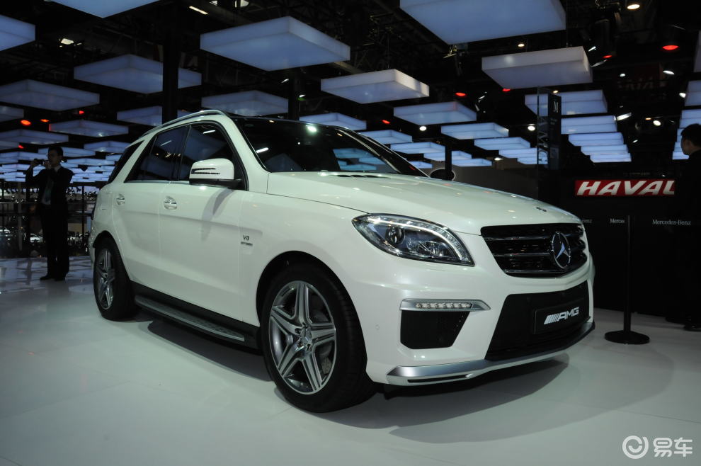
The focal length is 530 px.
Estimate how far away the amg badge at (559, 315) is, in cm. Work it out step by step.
Opposite edges: (543, 322), (580, 311)
Physical size ≈ 18.4 cm
Apparent size = √((580 − 543)² + (322 − 311)²) = 39 px
Depth = focal length × physical size / apparent size = 530 × 18.4 / 39 = 250.1 cm
